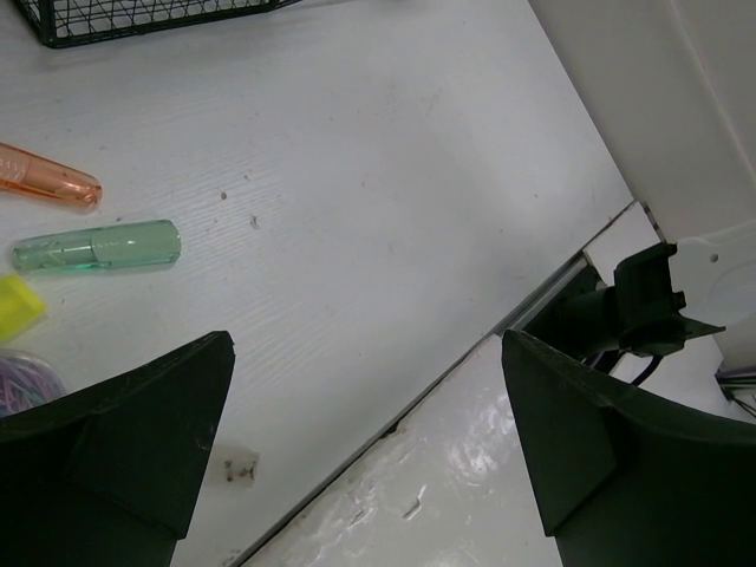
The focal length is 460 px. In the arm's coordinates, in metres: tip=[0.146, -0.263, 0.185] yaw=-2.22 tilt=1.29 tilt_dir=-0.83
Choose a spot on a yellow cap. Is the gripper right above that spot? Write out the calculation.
Yellow cap: at (21, 306)
Going straight down, the gripper lands at: (221, 398)
Error right in the image ≈ -0.110 m
Error up in the image ≈ 0.039 m
Image right, in the arm's axes = (cos(yaw), sin(yaw)) = (cos(-2.22), sin(-2.22)) = (-0.605, -0.797)
Image up, in the arm's axes = (-sin(yaw), cos(yaw)) = (0.797, -0.605)
Move = error right * image right + error up * image up = -0.110 * (-0.605, -0.797) + 0.039 * (0.797, -0.605) = (0.098, 0.064) m
Target = tip + move = (0.146, -0.263) + (0.098, 0.064) = (0.244, -0.199) m
Length of the move = sqrt(0.098^2 + 0.064^2) = 0.117 m
Lined up (within 0.02 m)? 0.117 >= 0.02, so no
